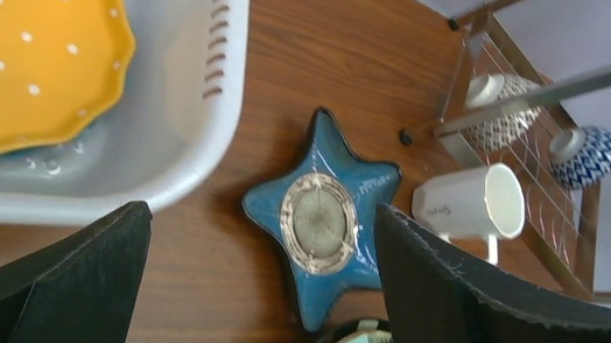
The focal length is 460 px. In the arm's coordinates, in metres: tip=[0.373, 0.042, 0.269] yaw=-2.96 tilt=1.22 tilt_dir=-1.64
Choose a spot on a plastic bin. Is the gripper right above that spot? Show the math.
Plastic bin: pixel (219, 27)
Going straight down, the gripper lands at: (84, 249)
Error right in the picture ≈ 0.039 m
Error up in the picture ≈ 0.138 m
Picture right, in the arm's axes = (cos(yaw), sin(yaw)) = (cos(-2.96), sin(-2.96)) = (-0.984, -0.181)
Picture up, in the arm's axes = (-sin(yaw), cos(yaw)) = (0.181, -0.984)
Move = error right · picture right + error up · picture up = 0.039 · (-0.984, -0.181) + 0.138 · (0.181, -0.984) = (-0.013, -0.143) m
Target = tip + move = (0.373, 0.042) + (-0.013, -0.143) = (0.360, -0.101) m
Distance to move = √((-0.013)² + (-0.143)²) = 0.144 m
Lined up (within 0.02 m)? 0.144 ≥ 0.02, so no
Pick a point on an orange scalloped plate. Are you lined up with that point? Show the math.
Orange scalloped plate: pixel (5, 27)
Going straight down, the gripper lands at: (84, 249)
Error right in the picture ≈ -0.080 m
Error up in the picture ≈ 0.150 m
Picture right, in the arm's axes = (cos(yaw), sin(yaw)) = (cos(-2.96), sin(-2.96)) = (-0.984, -0.181)
Picture up, in the arm's axes = (-sin(yaw), cos(yaw)) = (0.181, -0.984)
Move = error right · picture right + error up · picture up = -0.080 · (-0.984, -0.181) + 0.150 · (0.181, -0.984) = (0.106, -0.133) m
Target = tip + move = (0.373, 0.042) + (0.106, -0.133) = (0.479, -0.091) m
Distance to move = √(0.106² + (-0.133)²) = 0.170 m
Lined up (within 0.02 m)? 0.170 ≥ 0.02, so no
